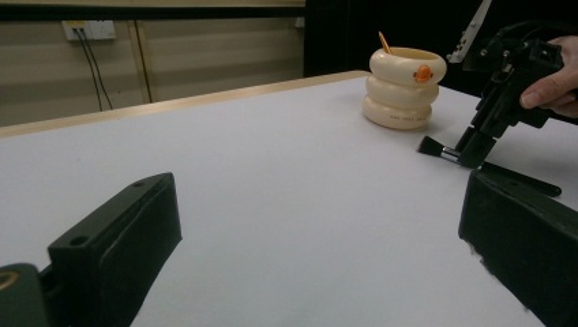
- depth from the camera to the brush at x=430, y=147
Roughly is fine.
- Roughly 0.37m from the viewpoint.
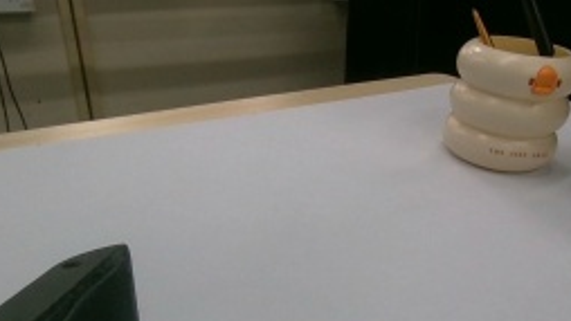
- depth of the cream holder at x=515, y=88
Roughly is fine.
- Roughly 0.38m from the viewpoint.
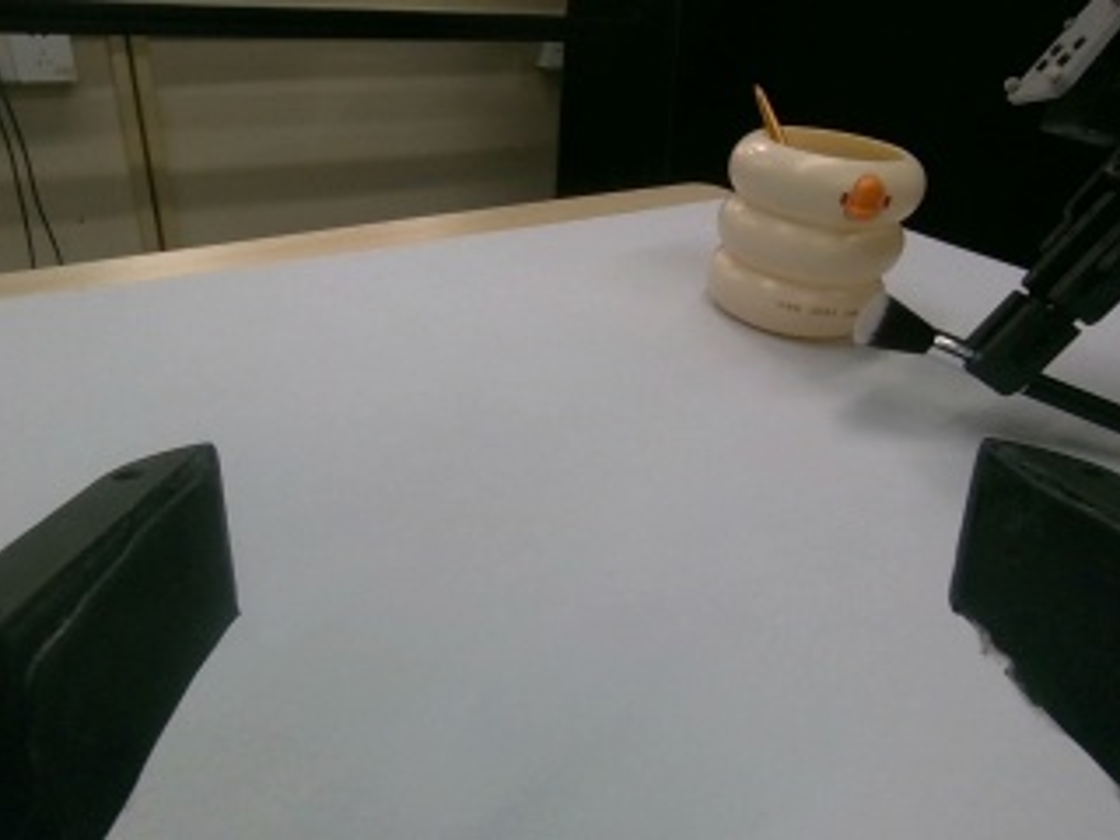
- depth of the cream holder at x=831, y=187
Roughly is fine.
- Roughly 0.38m from the viewpoint.
